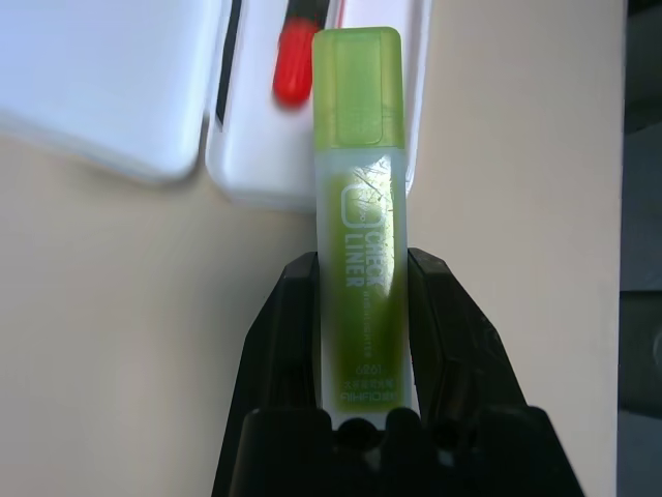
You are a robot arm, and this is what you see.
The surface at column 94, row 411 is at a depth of 16.7 cm.
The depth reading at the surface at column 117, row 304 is 17.2 cm.
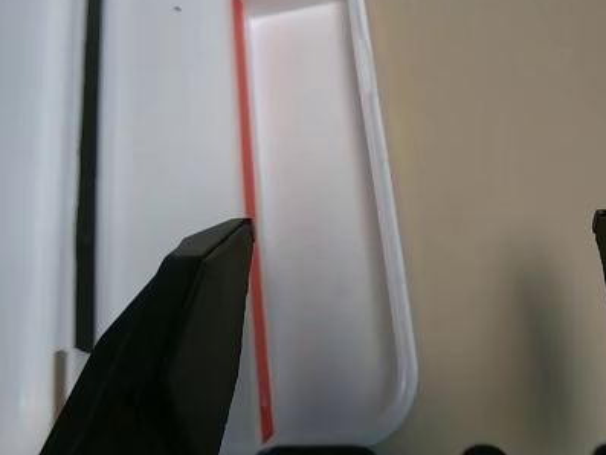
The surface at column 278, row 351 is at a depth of 15.7 cm.
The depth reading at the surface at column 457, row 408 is 14.6 cm.
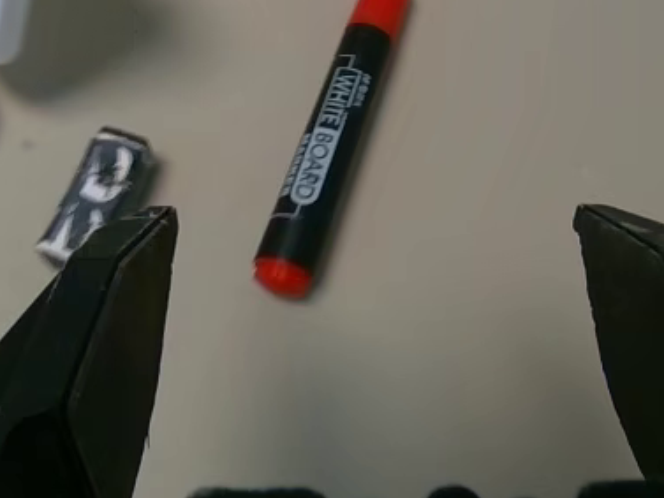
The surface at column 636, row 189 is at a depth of 23.1 cm.
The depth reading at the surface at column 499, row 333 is 20.8 cm.
